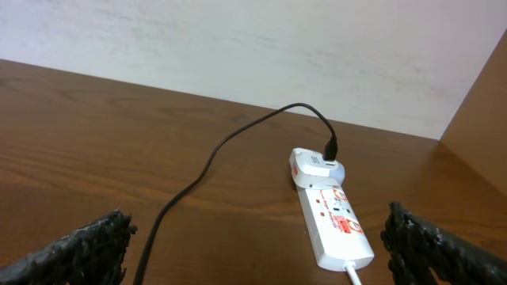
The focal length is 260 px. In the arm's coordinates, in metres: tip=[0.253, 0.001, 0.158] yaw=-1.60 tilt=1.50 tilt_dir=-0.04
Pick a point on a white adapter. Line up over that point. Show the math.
White adapter: pixel (342, 248)
Where the gripper would land: below the image
Offset right in the image: about 0.122 m
Offset up in the image: about 0.118 m
Image right, in the arm's axes = (cos(yaw), sin(yaw)) = (cos(-1.60), sin(-1.60)) = (-0.029, -1.000)
Image up, in the arm's axes = (-sin(yaw), cos(yaw)) = (1.000, -0.029)
Move = offset right * image right + offset up * image up = 0.122 * (-0.029, -1.000) + 0.118 * (1.000, -0.029) = (0.114, -0.125) m
Target = tip + move = (0.253, 0.001) + (0.114, -0.125) = (0.367, -0.124) m
Distance to move = sqrt(0.114^2 + (-0.125)^2) = 0.169 m
Lined up before the move (within 0.02 m)? 0.169 >= 0.02, so no
